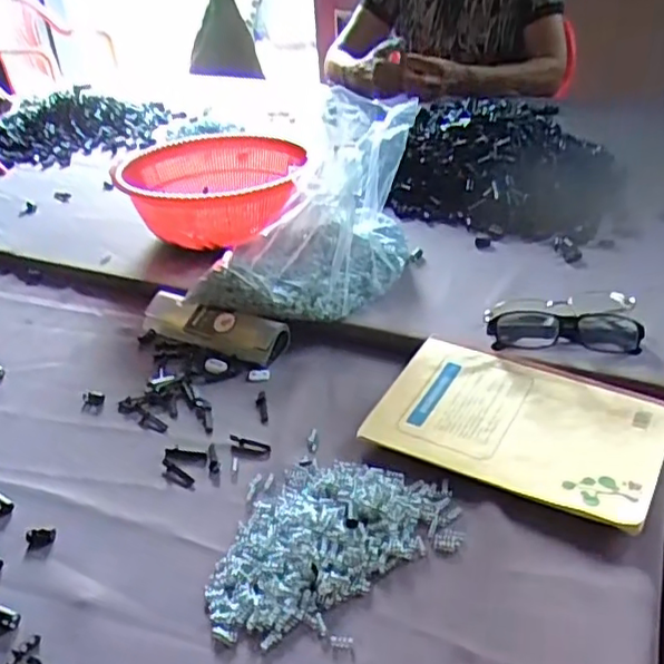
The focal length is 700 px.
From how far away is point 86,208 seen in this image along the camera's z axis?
40.21 inches

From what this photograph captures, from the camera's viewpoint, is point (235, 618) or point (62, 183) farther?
point (62, 183)

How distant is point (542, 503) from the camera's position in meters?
0.479

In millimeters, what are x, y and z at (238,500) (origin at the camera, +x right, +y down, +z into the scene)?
(-68, 123, 511)

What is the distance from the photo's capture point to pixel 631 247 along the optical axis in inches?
31.42

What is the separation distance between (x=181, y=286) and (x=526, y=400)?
410 mm

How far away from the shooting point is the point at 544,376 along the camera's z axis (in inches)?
23.06

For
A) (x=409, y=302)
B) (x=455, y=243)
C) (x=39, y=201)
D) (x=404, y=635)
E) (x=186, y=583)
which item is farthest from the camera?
(x=39, y=201)

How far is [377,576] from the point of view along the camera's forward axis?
44.3 centimetres

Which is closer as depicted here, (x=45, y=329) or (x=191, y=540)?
(x=191, y=540)

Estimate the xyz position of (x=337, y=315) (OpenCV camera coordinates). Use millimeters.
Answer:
(5, -16, 686)

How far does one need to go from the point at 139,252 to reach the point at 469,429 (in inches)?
18.99

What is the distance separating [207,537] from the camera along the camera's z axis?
0.483 metres

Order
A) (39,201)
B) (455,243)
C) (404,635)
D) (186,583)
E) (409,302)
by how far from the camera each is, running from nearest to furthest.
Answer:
(404,635) → (186,583) → (409,302) → (455,243) → (39,201)

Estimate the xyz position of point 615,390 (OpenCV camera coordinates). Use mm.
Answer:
(231, 48, 570)

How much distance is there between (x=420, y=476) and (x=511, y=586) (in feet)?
0.339

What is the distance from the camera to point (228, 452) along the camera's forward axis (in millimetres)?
556

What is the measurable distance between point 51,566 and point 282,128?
119.2cm

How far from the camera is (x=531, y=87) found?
4.806 feet

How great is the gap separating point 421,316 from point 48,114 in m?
1.041

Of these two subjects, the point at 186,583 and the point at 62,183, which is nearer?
the point at 186,583

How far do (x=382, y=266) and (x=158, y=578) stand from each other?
39.4 centimetres

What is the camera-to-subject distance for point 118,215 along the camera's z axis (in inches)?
37.46
